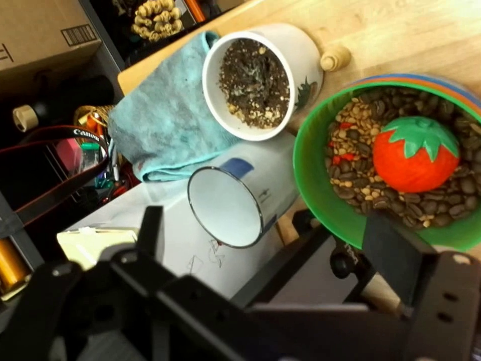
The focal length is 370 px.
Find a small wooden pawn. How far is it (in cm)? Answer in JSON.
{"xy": [335, 58], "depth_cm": 25.7}
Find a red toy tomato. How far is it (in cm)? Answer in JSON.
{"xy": [415, 160], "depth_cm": 20.6}
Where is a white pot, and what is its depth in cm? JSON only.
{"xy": [300, 55], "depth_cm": 25.7}
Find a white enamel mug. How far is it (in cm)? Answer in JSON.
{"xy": [270, 178], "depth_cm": 27.9}
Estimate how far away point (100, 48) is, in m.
0.895
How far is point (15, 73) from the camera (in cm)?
75.7
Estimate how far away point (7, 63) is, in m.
0.722
